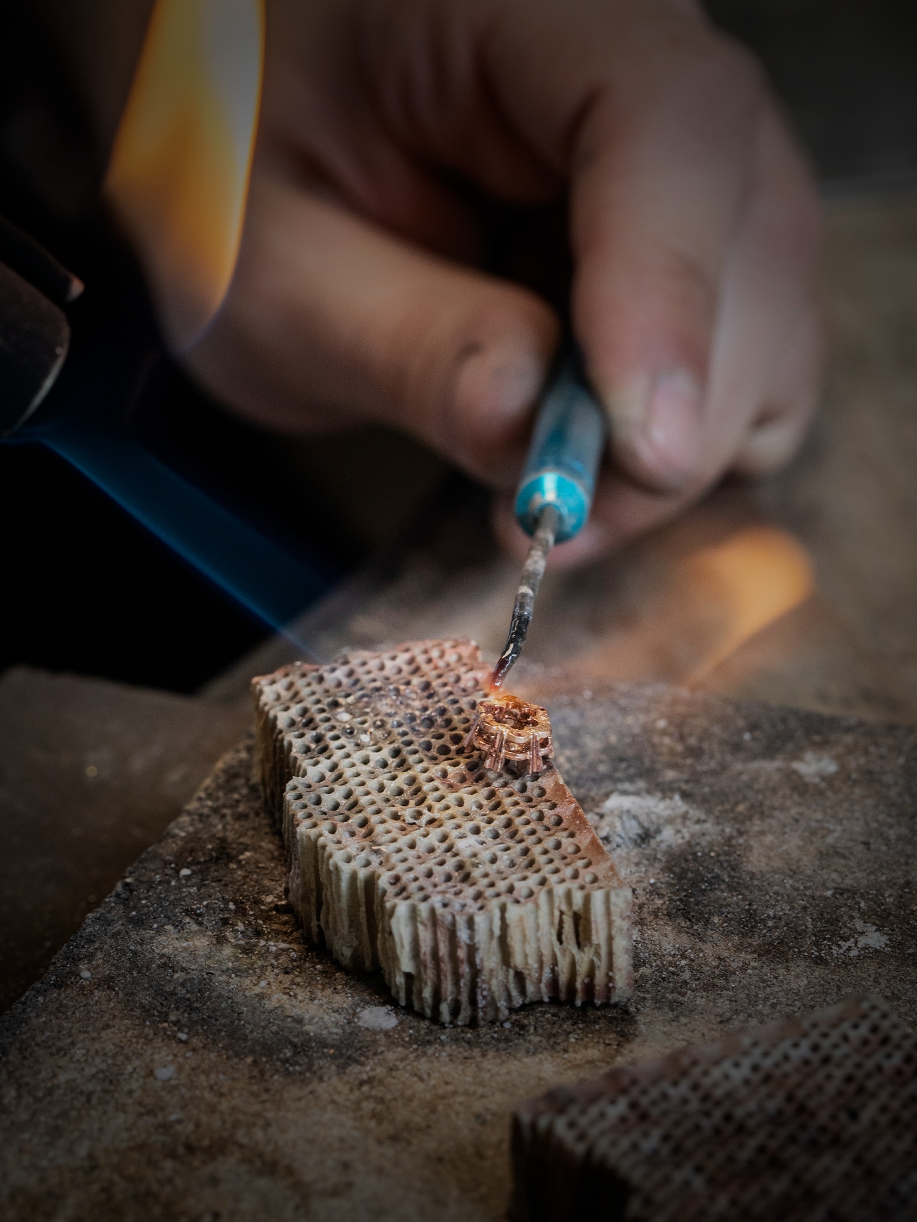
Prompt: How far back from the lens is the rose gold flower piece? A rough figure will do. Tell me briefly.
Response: It's roughly 21 cm from the lens.

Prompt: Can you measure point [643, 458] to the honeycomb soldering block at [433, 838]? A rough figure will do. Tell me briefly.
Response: My estimate is 10 cm.

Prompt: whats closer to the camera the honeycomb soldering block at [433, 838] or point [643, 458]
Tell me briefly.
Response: The honeycomb soldering block at [433, 838] is the nearer one.

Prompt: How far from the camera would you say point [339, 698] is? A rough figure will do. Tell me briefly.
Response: That's 22 cm.

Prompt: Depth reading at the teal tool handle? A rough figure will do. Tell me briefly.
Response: Close to 25 cm.

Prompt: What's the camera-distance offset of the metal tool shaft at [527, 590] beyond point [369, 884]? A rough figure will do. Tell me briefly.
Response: The gap is 3 cm.

